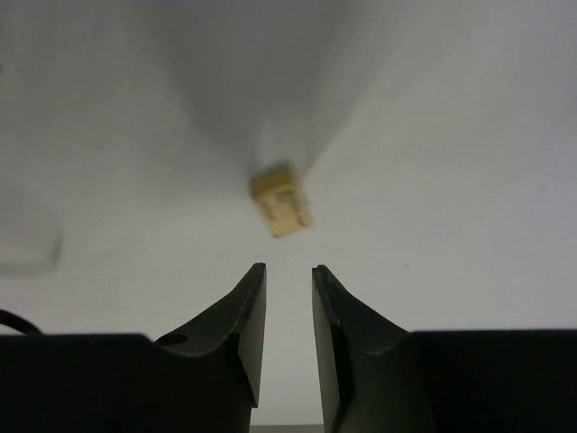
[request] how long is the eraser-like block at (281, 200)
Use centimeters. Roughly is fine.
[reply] 4 cm
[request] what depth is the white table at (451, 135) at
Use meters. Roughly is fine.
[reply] 0.17 m
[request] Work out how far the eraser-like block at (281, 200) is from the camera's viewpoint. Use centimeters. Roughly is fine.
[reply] 17 cm
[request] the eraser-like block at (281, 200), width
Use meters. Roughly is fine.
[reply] 0.02 m
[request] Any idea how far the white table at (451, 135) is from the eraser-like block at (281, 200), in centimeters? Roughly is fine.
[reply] 9 cm
